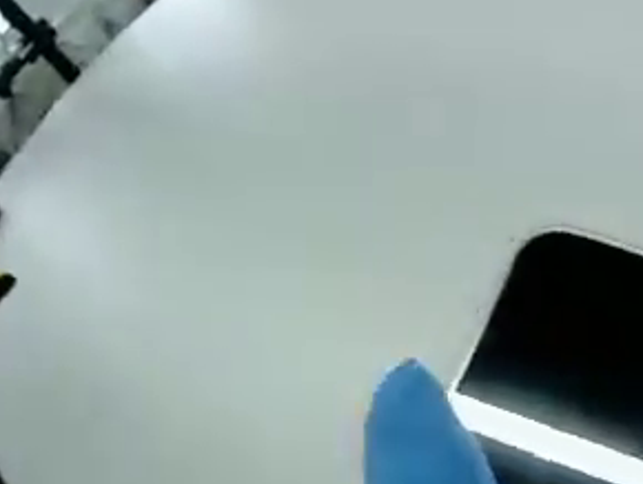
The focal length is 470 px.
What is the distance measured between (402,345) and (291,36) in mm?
276

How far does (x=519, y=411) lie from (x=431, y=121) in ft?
0.483

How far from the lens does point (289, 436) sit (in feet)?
0.515

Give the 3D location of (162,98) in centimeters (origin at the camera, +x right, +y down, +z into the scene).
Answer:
(-13.8, -12.9, 38.0)

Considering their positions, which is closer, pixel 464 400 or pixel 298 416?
pixel 464 400

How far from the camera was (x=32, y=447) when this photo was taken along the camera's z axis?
0.724ft

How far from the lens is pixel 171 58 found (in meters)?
0.437

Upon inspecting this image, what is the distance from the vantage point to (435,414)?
0.383 ft

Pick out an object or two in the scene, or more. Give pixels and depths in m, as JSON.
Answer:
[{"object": "blue cleaning cloth", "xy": [429, 482], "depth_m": 0.103}, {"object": "round white table", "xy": [329, 152], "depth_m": 0.236}]

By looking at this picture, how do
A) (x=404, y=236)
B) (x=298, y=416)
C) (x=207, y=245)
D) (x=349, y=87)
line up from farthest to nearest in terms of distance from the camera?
(x=349, y=87) → (x=207, y=245) → (x=404, y=236) → (x=298, y=416)

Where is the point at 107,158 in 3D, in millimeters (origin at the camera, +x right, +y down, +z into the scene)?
(-179, -78, 362)

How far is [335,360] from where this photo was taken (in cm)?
16.6

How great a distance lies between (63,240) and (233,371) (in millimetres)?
223

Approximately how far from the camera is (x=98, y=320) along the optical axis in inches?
9.67

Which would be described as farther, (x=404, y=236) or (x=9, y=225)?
(x=9, y=225)

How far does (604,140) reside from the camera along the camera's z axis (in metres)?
0.176

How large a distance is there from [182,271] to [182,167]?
0.290 feet

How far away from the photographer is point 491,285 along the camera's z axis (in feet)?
0.518
